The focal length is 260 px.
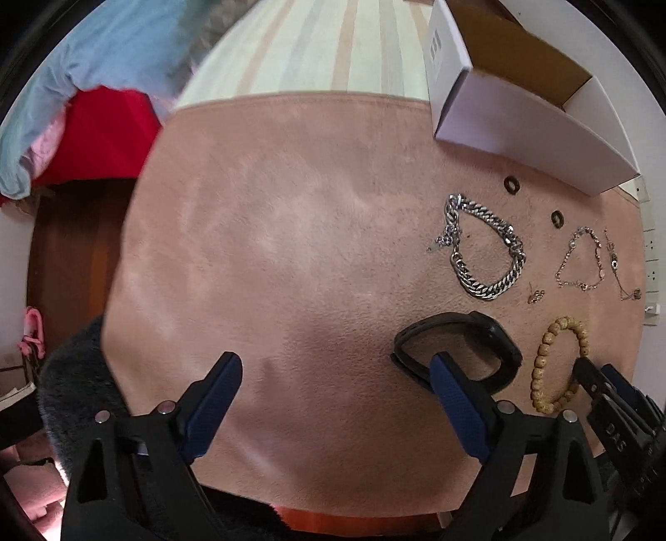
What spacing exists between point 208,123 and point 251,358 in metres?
0.184

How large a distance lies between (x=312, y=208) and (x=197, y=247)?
0.266 ft

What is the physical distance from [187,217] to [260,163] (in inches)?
2.52

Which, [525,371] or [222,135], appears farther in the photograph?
[222,135]

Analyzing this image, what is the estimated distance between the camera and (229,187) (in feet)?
0.506

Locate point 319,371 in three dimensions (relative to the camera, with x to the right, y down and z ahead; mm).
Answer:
(-9, 52, 145)

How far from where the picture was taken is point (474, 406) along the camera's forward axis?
69 mm

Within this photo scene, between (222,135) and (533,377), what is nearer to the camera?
(533,377)

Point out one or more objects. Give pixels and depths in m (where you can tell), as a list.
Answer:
- open white cardboard box (520, 108): 0.089 m
- black smartwatch (470, 354): 0.140 m
- thick silver chain bracelet (483, 250)
- wooden bead bracelet (554, 362)

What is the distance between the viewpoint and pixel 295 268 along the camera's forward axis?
14.9 cm

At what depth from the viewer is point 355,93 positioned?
0.154m

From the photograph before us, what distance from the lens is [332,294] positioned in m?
0.147

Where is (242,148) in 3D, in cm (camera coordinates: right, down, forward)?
(-6.6, -9.5, 15.6)

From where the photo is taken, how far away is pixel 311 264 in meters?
0.149

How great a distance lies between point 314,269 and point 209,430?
103 mm

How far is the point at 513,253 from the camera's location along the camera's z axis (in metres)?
0.140

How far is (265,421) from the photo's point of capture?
144 mm
